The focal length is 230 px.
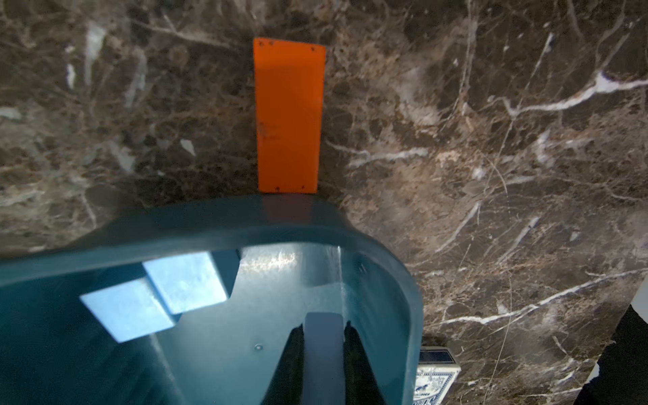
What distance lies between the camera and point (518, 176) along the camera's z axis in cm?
14.9

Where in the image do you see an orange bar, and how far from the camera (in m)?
(289, 115), 0.103 m

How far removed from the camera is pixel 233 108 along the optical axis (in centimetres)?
11.1

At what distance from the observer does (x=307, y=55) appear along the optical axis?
0.095m

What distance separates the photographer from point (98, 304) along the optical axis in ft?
0.342

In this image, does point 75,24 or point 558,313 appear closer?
point 75,24

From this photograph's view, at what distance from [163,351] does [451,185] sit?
8.65 inches

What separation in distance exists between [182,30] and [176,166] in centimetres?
5.7

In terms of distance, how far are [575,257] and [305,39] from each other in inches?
10.13

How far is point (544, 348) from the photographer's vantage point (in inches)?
9.10

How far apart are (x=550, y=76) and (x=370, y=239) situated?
0.491ft

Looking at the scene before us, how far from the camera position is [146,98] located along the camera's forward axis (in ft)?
0.341

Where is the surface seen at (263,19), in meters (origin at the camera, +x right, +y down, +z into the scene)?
(-0.025, -0.078, 0.100)

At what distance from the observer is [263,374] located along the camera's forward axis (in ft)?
0.586

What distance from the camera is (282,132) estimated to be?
0.105 m

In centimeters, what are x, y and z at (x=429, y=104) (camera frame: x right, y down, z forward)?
(5.9, -5.3, 12.4)

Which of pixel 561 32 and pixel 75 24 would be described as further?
pixel 561 32

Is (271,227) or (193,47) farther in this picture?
(193,47)
